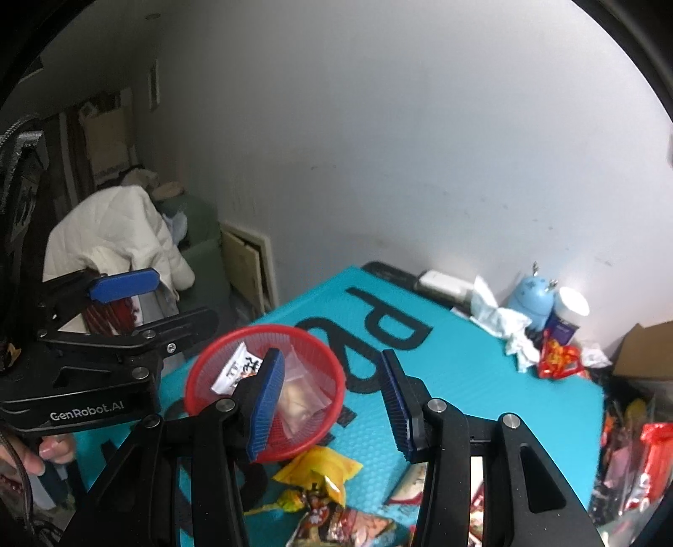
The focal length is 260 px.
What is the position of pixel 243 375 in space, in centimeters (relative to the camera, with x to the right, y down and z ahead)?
(-10.8, 10.9, 29.4)

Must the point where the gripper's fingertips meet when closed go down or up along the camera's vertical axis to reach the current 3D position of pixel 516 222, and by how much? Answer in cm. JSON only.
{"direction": "up", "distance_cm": 15.0}

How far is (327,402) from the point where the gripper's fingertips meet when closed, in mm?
145

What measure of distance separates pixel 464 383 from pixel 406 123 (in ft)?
1.516

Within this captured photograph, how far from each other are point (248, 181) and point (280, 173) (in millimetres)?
195

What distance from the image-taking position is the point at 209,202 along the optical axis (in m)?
1.122

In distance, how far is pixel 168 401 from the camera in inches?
10.77

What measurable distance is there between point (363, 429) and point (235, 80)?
3.351ft

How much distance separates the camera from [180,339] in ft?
0.349

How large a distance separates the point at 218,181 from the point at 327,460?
1107 mm

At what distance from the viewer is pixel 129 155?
1907mm

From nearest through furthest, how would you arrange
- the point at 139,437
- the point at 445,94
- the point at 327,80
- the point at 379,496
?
the point at 139,437, the point at 379,496, the point at 445,94, the point at 327,80

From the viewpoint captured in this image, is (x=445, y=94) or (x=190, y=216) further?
(x=190, y=216)

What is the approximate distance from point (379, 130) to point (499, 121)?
0.806 feet

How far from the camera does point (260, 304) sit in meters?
1.075

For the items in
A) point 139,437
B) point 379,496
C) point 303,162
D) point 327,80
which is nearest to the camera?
point 139,437

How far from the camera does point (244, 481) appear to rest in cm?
20.7

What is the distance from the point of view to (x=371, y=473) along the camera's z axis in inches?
8.71

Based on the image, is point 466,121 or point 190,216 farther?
point 190,216

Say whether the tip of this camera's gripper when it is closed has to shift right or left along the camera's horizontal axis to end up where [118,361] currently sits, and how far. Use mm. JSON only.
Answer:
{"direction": "left", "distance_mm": 89}

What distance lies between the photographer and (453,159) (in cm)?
38.9

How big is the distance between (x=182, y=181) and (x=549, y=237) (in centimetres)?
169.2

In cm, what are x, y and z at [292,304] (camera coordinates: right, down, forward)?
(-6.8, 3.0, 44.6)

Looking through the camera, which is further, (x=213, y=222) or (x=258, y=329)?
(x=213, y=222)

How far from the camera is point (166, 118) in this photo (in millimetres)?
1145

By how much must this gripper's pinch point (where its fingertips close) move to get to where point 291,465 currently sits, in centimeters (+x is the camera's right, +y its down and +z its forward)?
(-3.9, 13.0, 7.1)

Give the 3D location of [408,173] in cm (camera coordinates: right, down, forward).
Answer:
(15.2, -22.7, 46.2)
